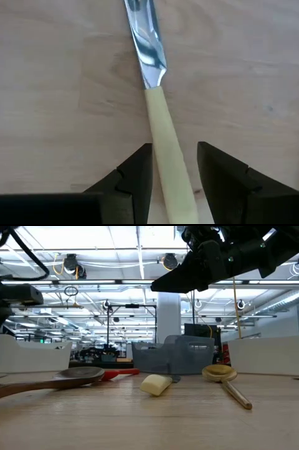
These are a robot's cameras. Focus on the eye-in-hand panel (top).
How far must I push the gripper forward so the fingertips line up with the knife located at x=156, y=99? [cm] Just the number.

2.0

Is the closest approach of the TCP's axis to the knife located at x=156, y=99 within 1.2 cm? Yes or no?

no

